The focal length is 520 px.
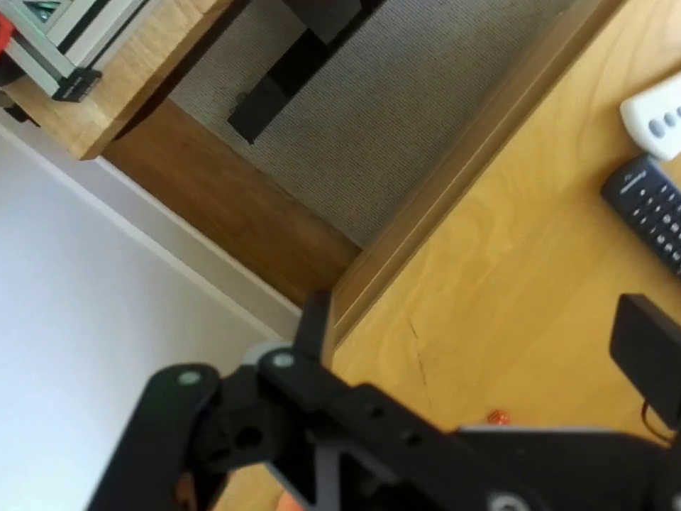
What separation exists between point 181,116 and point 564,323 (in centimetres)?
107.8

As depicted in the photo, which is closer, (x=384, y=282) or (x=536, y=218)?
(x=536, y=218)

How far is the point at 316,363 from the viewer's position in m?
0.115

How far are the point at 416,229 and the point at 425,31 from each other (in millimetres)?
796

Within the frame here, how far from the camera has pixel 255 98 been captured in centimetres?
113.8

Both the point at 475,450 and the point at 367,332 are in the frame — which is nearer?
the point at 475,450

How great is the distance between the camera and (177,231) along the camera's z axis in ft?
4.211

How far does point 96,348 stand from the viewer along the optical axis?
81.1 cm

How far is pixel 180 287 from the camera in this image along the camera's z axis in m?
1.094

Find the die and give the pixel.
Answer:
(499, 417)

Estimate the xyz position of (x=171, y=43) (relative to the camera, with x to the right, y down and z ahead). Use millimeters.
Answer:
(-157, -198, 499)

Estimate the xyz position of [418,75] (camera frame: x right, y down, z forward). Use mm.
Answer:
(180, -411, 1180)

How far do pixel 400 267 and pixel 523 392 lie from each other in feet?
0.574

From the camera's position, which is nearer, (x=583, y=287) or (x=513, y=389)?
(x=583, y=287)

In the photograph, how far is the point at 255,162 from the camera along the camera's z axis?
4.224ft

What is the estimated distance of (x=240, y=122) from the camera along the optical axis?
1155mm

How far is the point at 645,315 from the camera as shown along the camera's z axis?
5.35 inches

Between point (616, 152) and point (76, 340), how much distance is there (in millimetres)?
757
